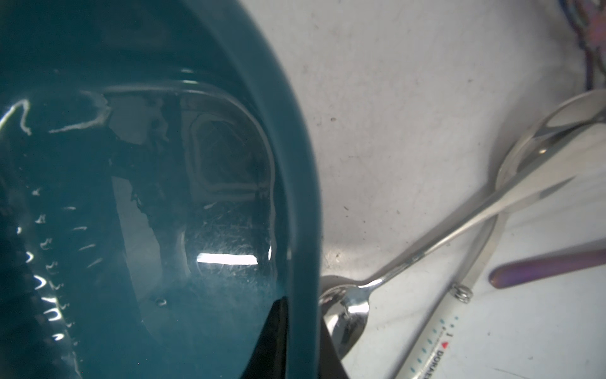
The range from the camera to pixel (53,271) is 0.109 m.
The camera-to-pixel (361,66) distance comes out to 0.086 m.
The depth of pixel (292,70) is 0.087 m.
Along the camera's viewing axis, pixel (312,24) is 0.083 m out.
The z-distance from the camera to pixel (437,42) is 0.083 m.
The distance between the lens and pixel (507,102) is 0.087 m.
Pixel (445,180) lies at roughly 0.097 m from the camera.
